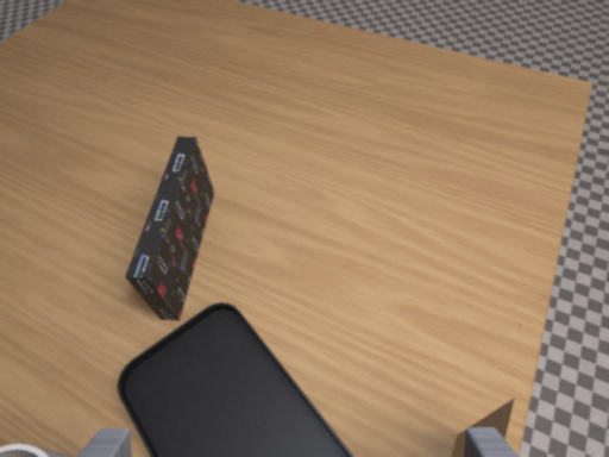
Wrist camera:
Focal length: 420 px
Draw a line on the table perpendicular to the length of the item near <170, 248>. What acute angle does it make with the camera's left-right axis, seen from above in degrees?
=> 8 deg
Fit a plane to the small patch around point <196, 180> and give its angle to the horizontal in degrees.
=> 90 deg
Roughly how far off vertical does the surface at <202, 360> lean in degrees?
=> 90 deg
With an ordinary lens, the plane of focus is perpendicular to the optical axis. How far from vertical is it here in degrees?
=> 55 deg
